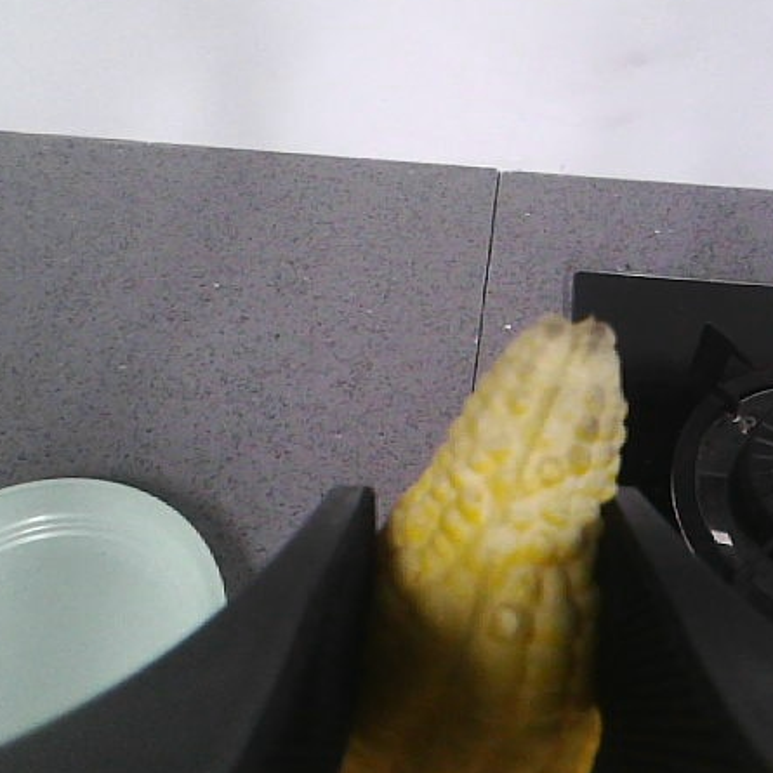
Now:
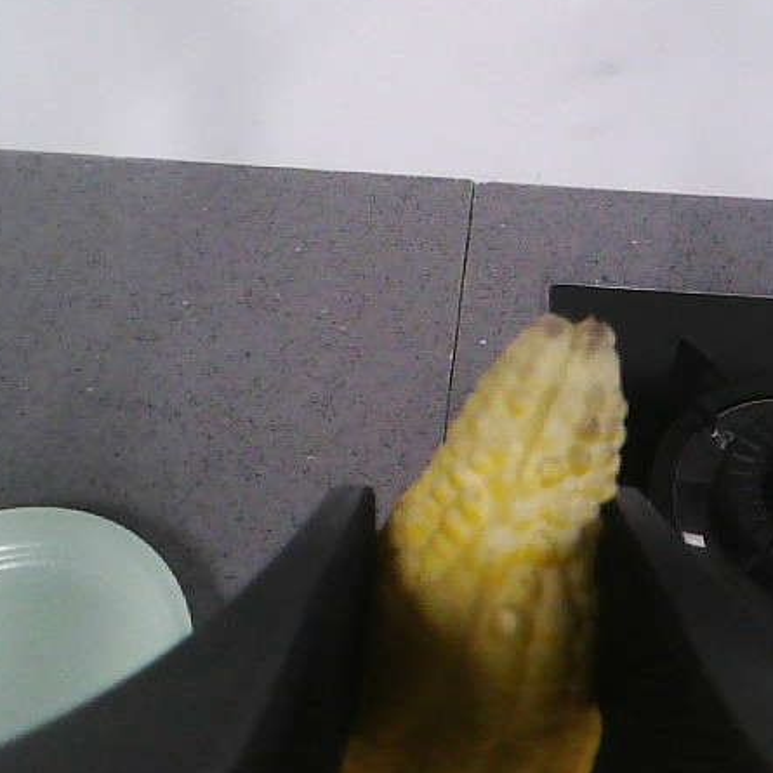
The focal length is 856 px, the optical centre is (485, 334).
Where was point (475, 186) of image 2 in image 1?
[500, 175]
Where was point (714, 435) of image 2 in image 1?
[736, 420]
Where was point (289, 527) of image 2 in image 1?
[318, 503]
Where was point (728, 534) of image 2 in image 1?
[750, 515]
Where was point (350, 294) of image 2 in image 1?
[376, 278]
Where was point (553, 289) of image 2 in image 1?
[577, 276]
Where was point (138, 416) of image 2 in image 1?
[170, 393]
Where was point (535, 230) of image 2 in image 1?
[559, 218]
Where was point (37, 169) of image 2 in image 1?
[70, 153]
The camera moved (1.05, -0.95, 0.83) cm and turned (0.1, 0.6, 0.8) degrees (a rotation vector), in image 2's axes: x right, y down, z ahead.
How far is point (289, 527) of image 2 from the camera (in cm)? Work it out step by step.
In image 1: (318, 503)
Lens distortion: small
Without the rotation = (318, 503) rotated by (-0.1, -0.6, -0.8) degrees = (311, 507)
Parallax in x = 311 - 289 = 22 px
Pixels from centre = 311 - 485 = -174 px
Depth = (focal length × move right - pixels from centre × move ahead) / parallax = (856 × 1.05 - (-174) × 0.83) / 22 = (898.8 - (-144.42)) / 22 = 1043.22 / 22 = 47.4 cm
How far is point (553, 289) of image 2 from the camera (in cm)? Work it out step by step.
In image 1: (577, 276)
Lens distortion: small
Without the rotation = (577, 276) rotated by (-0.1, -0.6, -0.8) degrees = (567, 276)
Parallax in x = 567 - 553 = 14 px
Pixels from centre = 567 - 485 = 82 px
Depth = (focal length × move right - pixels from centre × move ahead) / parallax = (856 × 1.05 - 82 × 0.83) / 14 = (898.8 - 68.06) / 14 = 830.74 / 14 = 59.3 cm
